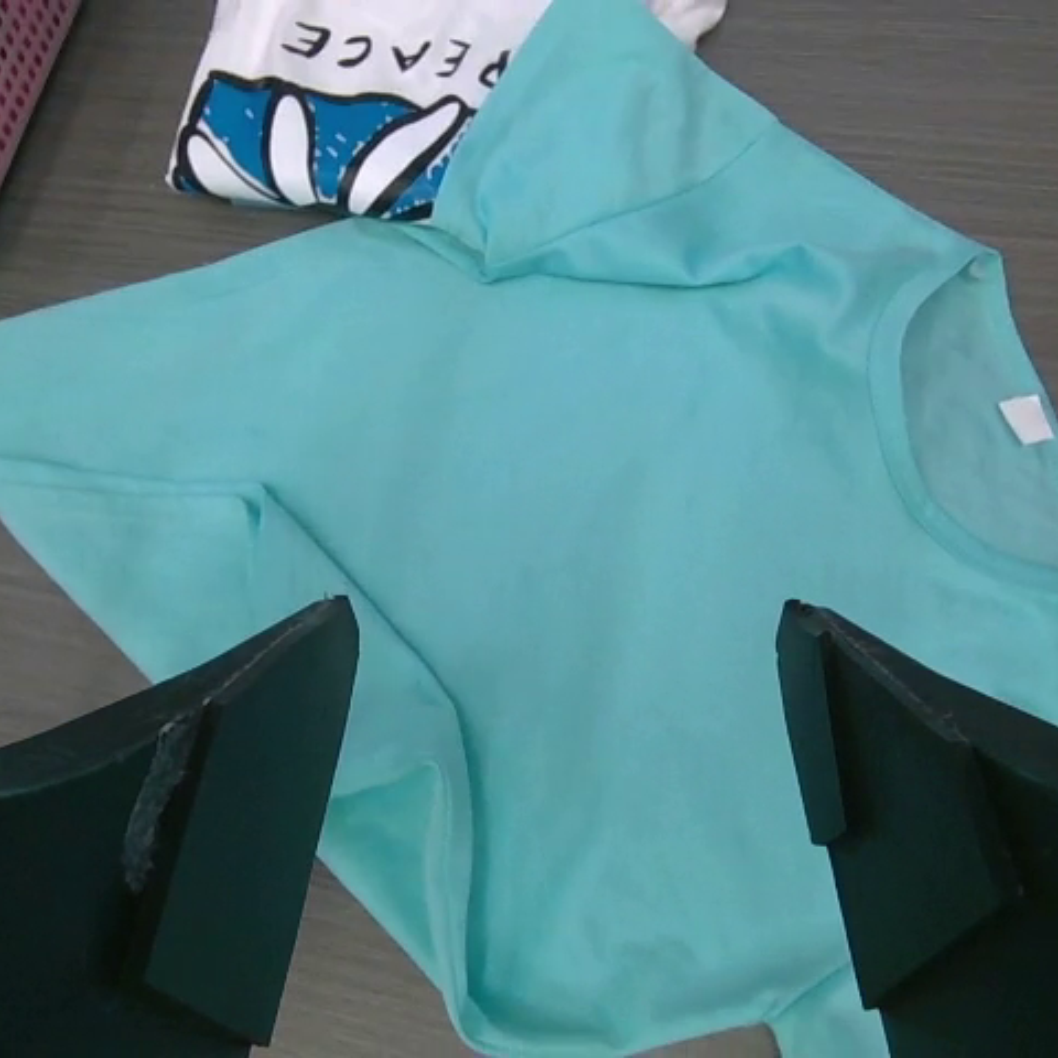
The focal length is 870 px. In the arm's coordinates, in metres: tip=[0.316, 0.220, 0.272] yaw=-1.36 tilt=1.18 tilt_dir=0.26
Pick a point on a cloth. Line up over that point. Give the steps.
Cloth: at (338, 104)
Where the gripper would land: (652, 737)
Offset right in the picture ≈ -0.160 m
Offset up in the picture ≈ 0.331 m
Picture right, in the arm's axes = (cos(yaw), sin(yaw)) = (cos(-1.36), sin(-1.36)) = (0.209, -0.978)
Picture up, in the arm's axes = (-sin(yaw), cos(yaw)) = (0.978, 0.209)
Move = offset right · picture right + offset up · picture up = -0.160 · (0.209, -0.978) + 0.331 · (0.978, 0.209) = (0.290, 0.226) m
Goal = tip + move = (0.316, 0.220) + (0.290, 0.226) = (0.606, 0.446) m
Distance to move = √(0.290² + 0.226²) = 0.368 m
Lined up before moving (within 0.02 m)? 0.368 ≥ 0.02, so no
